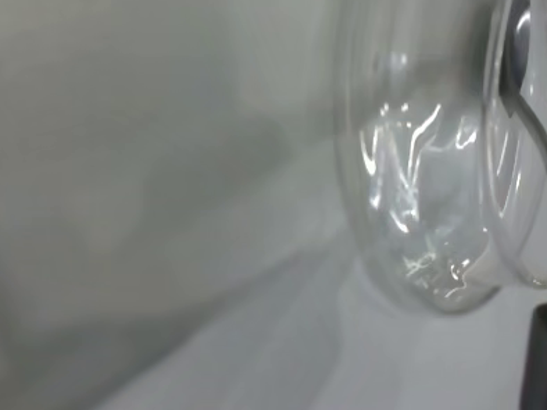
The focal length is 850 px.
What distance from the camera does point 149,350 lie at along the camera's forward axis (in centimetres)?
11.8

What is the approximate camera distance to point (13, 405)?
0.10m

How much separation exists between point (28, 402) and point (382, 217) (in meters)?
0.09

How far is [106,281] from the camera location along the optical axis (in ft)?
0.36

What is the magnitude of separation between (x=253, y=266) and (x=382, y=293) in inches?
1.75

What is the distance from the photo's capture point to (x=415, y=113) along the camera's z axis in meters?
0.17

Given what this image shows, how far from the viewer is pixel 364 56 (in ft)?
0.52

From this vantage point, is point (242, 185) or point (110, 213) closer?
point (110, 213)

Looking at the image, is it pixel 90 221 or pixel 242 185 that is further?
pixel 242 185

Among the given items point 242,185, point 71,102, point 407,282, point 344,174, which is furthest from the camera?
point 407,282

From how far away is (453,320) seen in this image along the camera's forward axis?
20.1cm

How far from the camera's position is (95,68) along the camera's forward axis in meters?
0.11

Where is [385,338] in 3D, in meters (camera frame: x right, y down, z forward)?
(0.023, 0.027, 0.174)

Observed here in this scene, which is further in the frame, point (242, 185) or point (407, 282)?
point (407, 282)

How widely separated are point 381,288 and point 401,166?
25mm

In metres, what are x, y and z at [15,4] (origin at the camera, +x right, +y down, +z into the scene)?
(-0.029, -0.022, 0.096)

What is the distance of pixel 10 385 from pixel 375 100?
0.09 meters

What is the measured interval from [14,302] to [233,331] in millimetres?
42

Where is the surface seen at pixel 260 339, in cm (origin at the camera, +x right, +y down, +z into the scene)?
(-0.2, 2.2, 13.9)

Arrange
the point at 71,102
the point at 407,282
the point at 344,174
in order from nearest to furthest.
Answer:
1. the point at 71,102
2. the point at 344,174
3. the point at 407,282

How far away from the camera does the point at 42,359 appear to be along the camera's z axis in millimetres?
104

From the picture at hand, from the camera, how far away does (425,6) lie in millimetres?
174
